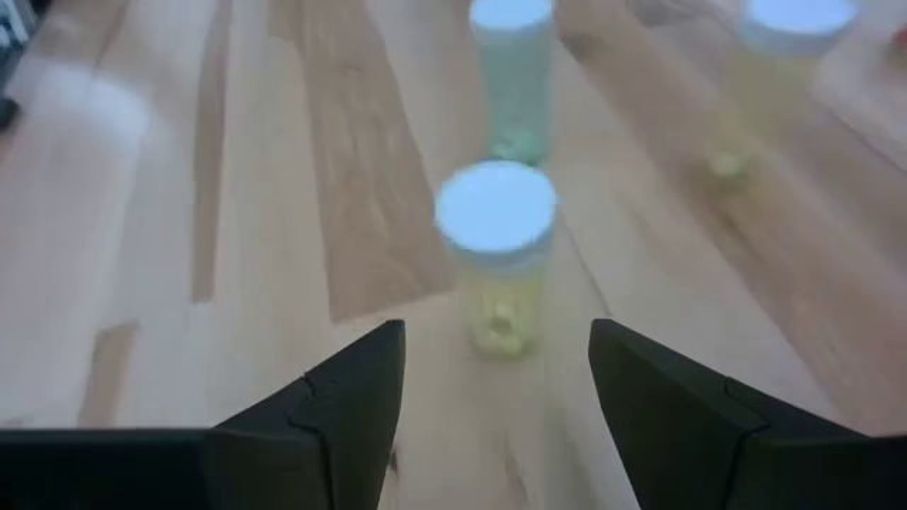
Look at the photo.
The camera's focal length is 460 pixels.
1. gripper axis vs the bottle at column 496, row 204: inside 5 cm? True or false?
true
